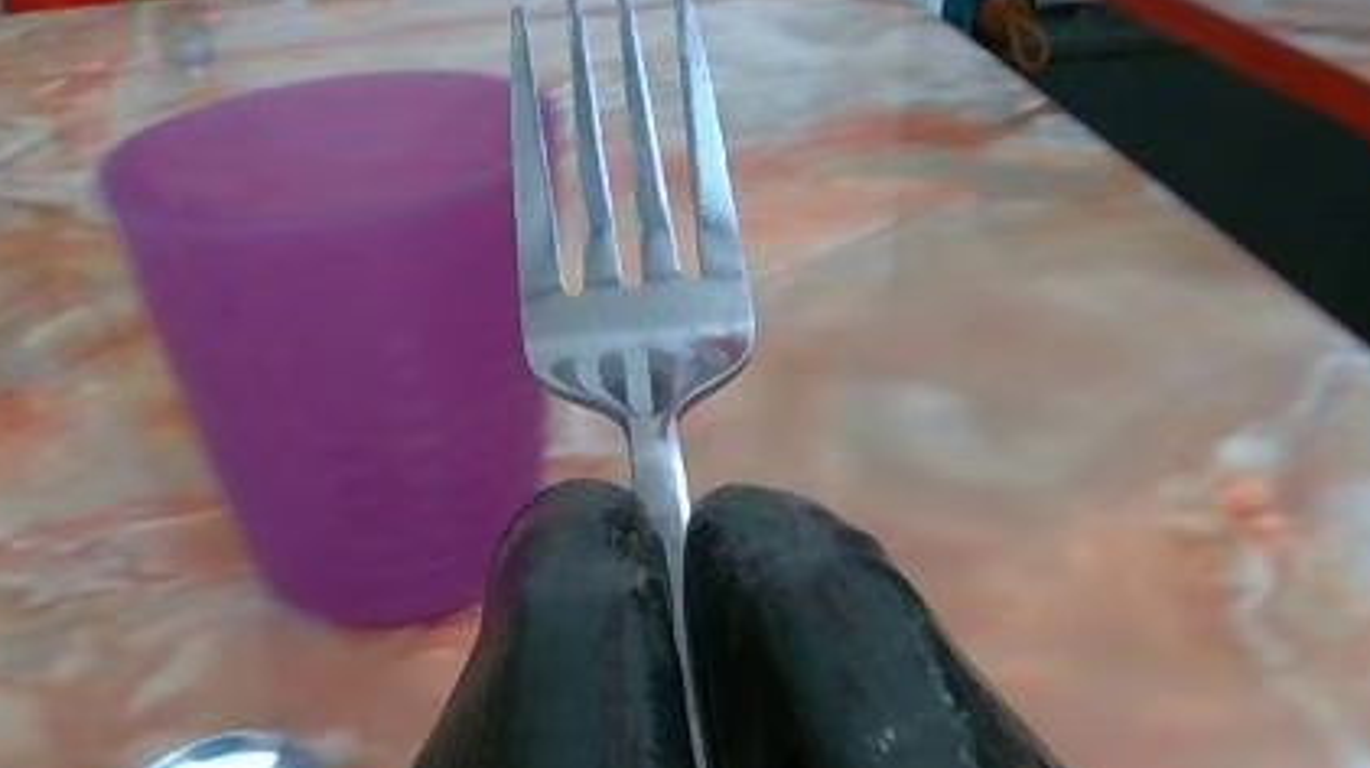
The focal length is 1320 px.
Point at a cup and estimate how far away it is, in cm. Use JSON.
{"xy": [392, 274], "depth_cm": 17.7}
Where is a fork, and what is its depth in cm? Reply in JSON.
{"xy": [632, 353], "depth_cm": 12.6}
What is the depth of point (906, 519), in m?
0.229
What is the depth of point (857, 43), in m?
0.512
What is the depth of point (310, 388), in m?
0.186
